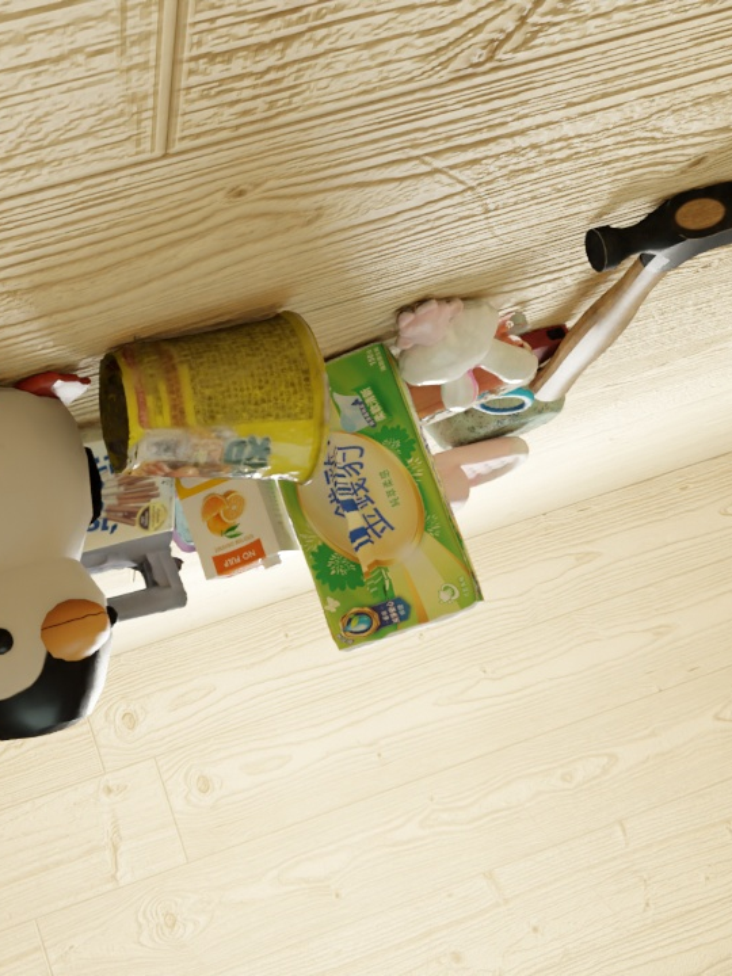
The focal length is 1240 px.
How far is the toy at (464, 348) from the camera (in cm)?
82.9
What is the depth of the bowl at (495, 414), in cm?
120.6
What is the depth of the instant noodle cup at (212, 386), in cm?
68.4
